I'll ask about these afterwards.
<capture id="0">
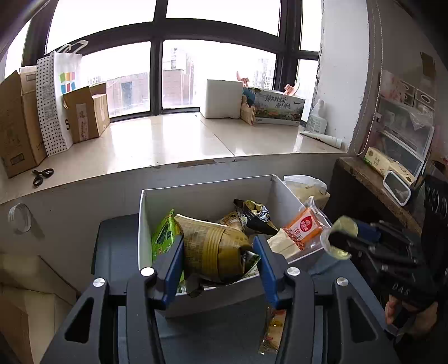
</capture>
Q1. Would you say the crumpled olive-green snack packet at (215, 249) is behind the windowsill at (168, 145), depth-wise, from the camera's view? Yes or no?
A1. no

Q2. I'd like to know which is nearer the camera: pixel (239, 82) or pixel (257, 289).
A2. pixel (257, 289)

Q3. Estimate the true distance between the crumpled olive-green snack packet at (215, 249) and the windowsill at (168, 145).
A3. 0.413 metres

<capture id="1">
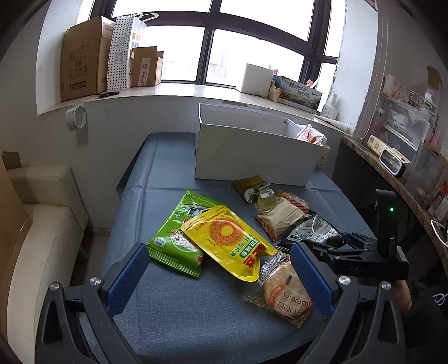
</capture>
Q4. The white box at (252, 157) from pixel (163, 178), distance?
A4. 0.188 metres

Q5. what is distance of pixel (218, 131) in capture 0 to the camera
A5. 0.569 metres

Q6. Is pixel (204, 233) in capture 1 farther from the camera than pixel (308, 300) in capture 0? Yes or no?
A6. yes

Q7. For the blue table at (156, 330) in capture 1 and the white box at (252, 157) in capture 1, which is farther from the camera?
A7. the white box

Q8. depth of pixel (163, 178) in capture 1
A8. 0.340 metres

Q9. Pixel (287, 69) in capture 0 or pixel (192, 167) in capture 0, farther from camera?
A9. pixel (287, 69) in capture 0

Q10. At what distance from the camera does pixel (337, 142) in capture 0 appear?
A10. 0.590 metres

